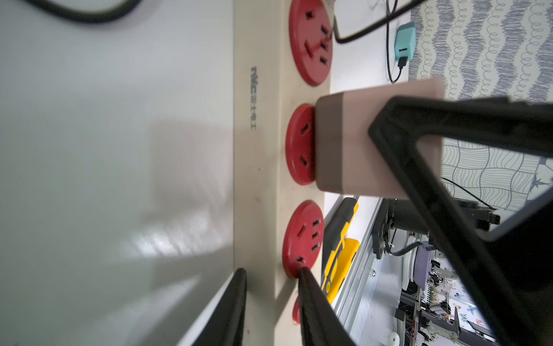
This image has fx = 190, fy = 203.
Query: What planar move lines the claw up with the power strip at (271,89), no forward motion, in centimeters?
Result: left by 0.1, then up by 8.0
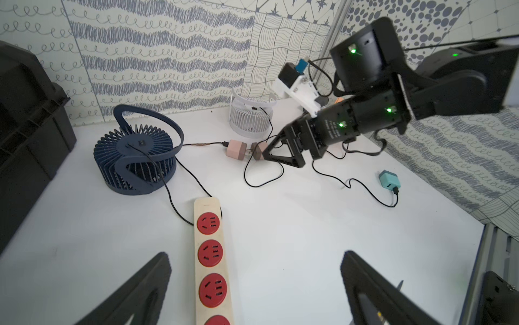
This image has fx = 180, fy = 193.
Query: What planar move lines the claw up with the power strip at (213,304), no forward motion, in centimeters?
Result: left by 5.4, then down by 16.9
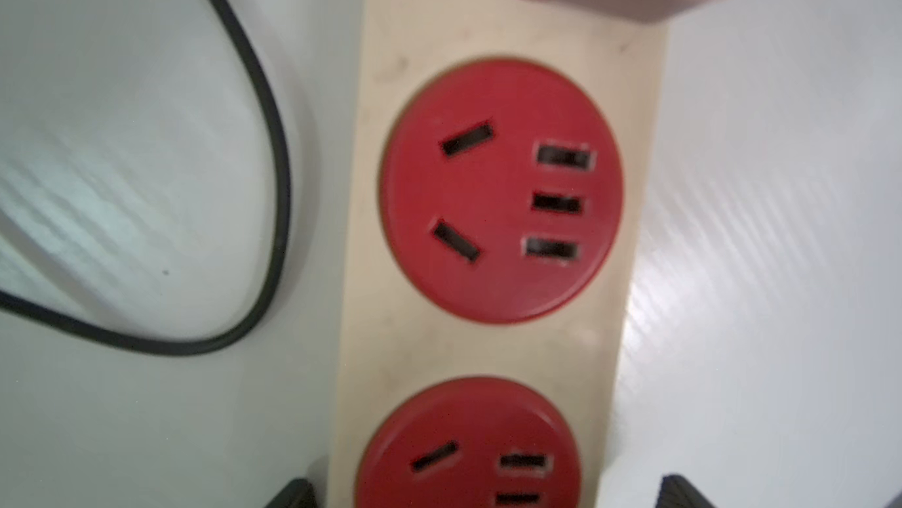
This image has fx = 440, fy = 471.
Query: What planar move lines the claw up with the power strip at (440,21), no forward motion, in centimeters?
Result: left by 0.8, then up by 8.7
